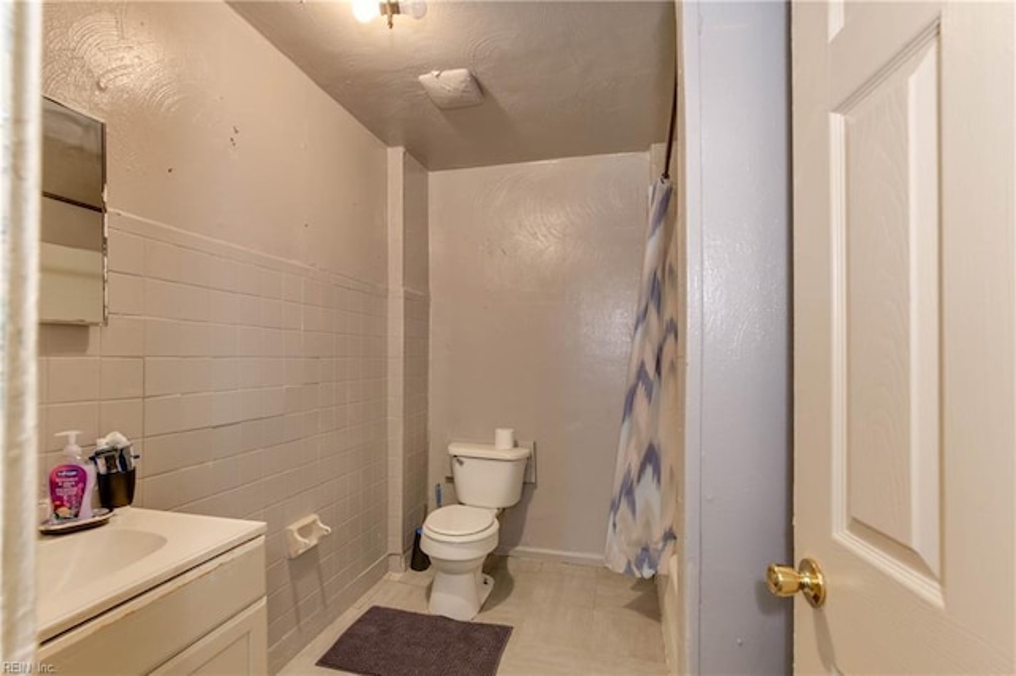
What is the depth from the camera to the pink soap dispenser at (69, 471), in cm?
103.3
